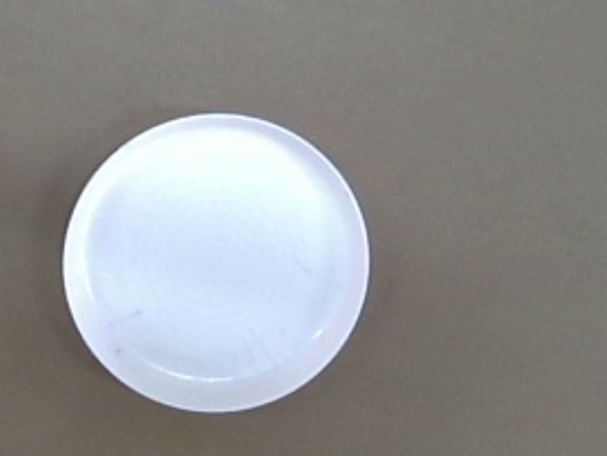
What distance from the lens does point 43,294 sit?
0.526 m

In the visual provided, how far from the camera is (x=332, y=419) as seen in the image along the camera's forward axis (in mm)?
573

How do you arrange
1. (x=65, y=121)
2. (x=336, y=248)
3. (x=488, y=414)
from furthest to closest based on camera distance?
1. (x=488, y=414)
2. (x=336, y=248)
3. (x=65, y=121)

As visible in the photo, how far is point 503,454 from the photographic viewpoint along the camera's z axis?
0.597 meters

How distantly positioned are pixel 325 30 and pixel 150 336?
8.55 inches

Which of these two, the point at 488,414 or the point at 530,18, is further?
the point at 488,414

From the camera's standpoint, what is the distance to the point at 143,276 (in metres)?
0.528

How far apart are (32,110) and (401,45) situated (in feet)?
0.745

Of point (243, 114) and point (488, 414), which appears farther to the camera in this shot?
point (488, 414)

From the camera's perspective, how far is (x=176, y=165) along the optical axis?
517mm

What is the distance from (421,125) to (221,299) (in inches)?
6.41

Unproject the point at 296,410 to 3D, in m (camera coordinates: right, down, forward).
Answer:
(-0.006, 0.118, 0.568)

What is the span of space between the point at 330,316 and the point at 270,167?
0.101m

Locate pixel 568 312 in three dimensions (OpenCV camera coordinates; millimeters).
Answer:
(165, 53, 586)

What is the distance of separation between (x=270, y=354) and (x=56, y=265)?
146 mm

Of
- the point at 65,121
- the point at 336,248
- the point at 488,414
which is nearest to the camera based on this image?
the point at 65,121

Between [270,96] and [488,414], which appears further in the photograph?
[488,414]

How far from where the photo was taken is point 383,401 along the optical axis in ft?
1.891

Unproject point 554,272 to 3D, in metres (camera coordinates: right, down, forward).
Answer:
(0.155, 0.028, 0.579)

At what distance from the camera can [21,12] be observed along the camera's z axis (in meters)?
0.492

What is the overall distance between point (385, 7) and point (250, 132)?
4.35 inches

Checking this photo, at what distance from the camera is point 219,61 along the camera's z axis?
51.8cm

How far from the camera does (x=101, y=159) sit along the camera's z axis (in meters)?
0.516
